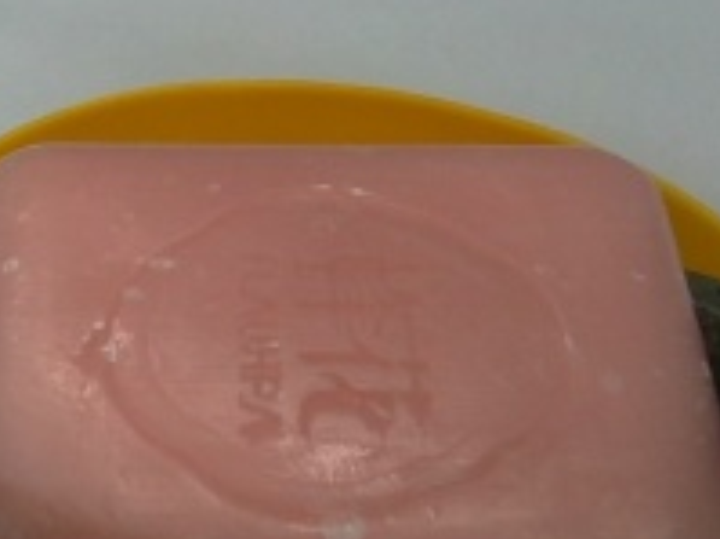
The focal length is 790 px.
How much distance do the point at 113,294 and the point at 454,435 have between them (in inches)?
1.37

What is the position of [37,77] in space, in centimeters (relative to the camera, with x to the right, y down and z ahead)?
(-7.9, -4.7, 18.4)

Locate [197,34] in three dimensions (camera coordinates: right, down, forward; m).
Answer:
(-0.040, -0.057, 0.188)

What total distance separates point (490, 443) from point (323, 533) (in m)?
0.017

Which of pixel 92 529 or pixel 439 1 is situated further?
pixel 439 1

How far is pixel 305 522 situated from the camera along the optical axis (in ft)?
0.221

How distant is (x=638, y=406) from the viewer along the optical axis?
7.9cm

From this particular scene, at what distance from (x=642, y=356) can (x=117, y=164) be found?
5.7cm

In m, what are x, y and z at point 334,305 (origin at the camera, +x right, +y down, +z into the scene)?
(-0.003, 0.004, 0.078)

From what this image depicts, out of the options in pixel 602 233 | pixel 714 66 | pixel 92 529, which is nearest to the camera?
pixel 92 529

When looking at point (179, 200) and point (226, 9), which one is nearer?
point (179, 200)

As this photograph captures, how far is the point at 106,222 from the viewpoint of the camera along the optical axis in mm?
79

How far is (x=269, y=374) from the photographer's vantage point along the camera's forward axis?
0.073 meters

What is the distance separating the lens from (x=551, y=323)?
8.1cm

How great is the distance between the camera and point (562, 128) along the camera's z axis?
17.7 centimetres

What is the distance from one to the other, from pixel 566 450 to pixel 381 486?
18 mm

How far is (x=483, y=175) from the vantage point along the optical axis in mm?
88

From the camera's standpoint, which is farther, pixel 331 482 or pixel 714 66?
pixel 714 66

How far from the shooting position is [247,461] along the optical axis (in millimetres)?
69

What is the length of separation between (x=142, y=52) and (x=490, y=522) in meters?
0.152

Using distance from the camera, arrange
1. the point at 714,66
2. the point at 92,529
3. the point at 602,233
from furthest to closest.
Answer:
the point at 714,66, the point at 602,233, the point at 92,529

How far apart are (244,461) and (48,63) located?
0.492 ft

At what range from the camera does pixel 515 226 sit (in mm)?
86
